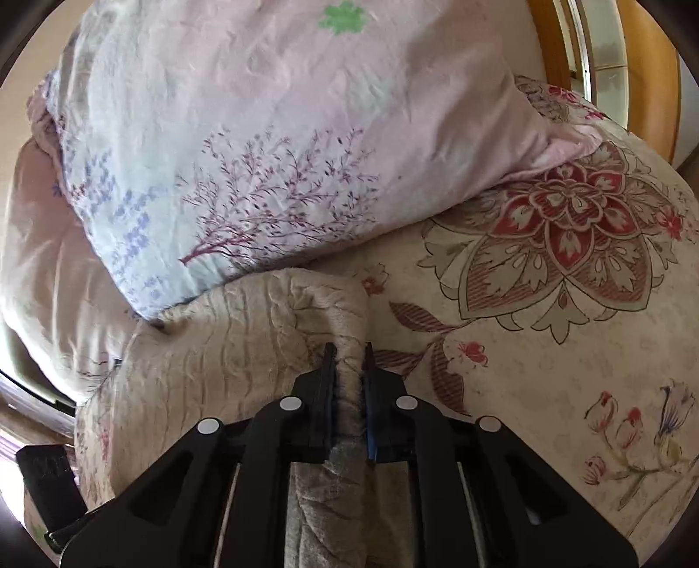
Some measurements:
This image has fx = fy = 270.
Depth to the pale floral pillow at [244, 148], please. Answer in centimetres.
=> 11.4
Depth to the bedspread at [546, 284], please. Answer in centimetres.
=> 10.9
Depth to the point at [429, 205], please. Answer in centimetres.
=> 14.1
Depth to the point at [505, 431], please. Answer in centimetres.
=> 5.9
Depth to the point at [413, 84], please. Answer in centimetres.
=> 9.7
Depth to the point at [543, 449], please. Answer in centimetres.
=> 7.3
